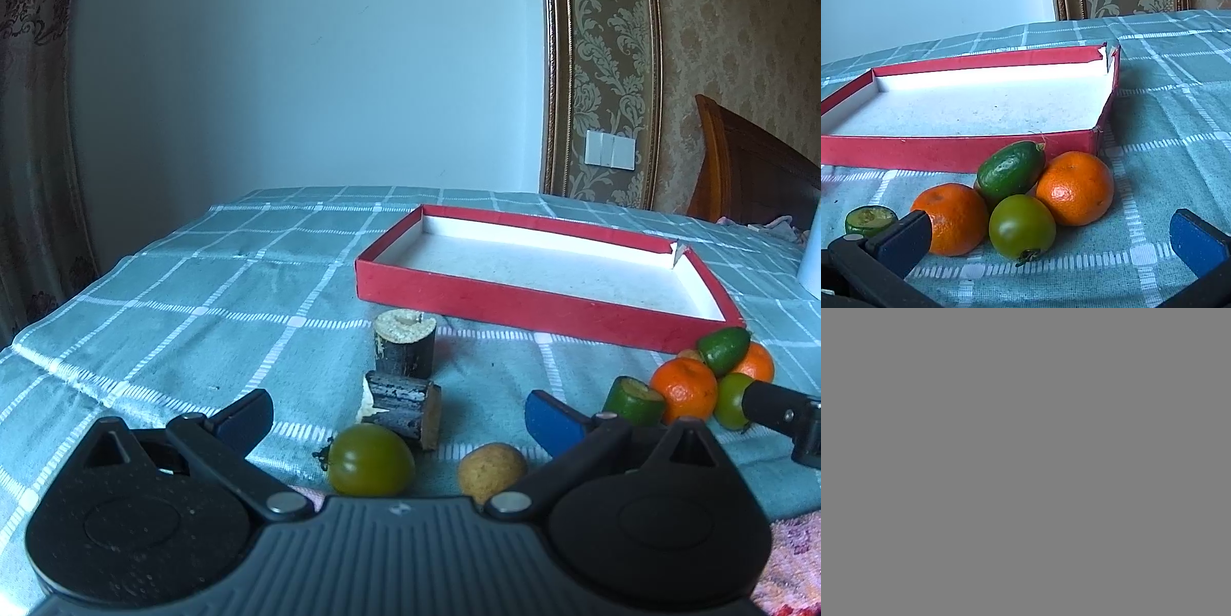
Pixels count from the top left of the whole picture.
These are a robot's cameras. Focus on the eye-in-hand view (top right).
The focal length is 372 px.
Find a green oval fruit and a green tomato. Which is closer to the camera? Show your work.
Green oval fruit: pixel (1010, 168), depth ≈ 20.4 cm
Green tomato: pixel (1021, 225), depth ≈ 18.2 cm
Compare the depths: 18.2 < 20.4
Closer to the camera: green tomato
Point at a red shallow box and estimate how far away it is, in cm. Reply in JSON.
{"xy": [937, 152], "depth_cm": 26.9}
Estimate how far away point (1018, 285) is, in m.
0.18
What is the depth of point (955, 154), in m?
0.27
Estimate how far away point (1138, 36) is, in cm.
56.2
